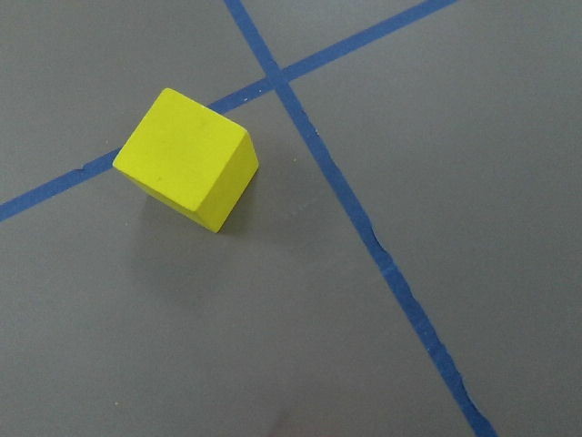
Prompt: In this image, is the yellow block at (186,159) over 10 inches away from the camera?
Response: No.

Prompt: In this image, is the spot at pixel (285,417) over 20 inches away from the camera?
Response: No.

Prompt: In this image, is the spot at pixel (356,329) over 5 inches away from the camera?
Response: Yes.

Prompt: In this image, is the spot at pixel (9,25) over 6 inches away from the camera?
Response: Yes.

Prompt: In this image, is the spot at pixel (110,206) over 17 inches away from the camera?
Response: No.

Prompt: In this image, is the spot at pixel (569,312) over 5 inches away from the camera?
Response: Yes.

